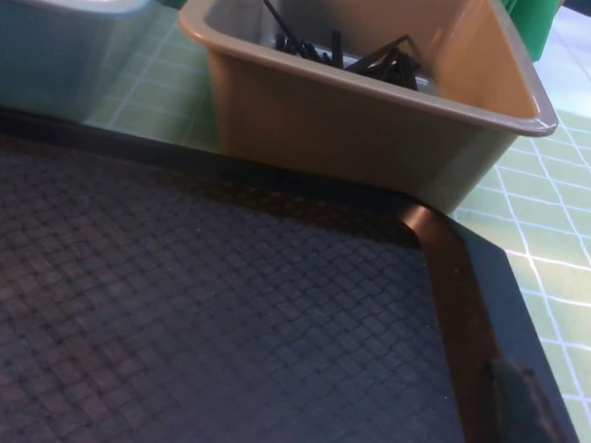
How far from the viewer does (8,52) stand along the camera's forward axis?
0.387m

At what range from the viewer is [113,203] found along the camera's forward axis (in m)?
0.355

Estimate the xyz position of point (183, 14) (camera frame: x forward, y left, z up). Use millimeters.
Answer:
(369, 62, 117)

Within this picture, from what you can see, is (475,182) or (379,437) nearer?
(379,437)

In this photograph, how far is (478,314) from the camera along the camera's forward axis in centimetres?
30.9

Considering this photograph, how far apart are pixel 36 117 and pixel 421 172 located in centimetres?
23.4

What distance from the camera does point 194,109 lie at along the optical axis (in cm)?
46.5

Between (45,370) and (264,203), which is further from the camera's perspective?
(264,203)

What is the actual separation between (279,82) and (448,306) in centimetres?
15.7

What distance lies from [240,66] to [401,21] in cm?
28.8

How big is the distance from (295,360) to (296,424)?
3.4 cm

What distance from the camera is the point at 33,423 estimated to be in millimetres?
242

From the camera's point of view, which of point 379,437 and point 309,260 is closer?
point 379,437

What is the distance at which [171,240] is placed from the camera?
0.340 meters

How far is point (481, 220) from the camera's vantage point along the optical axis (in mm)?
432

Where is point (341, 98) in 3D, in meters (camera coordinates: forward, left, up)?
(0.363, -0.026, 0.070)

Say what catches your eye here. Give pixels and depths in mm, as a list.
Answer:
- brown tub (348, 124): 377 mm

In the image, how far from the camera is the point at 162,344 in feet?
0.930
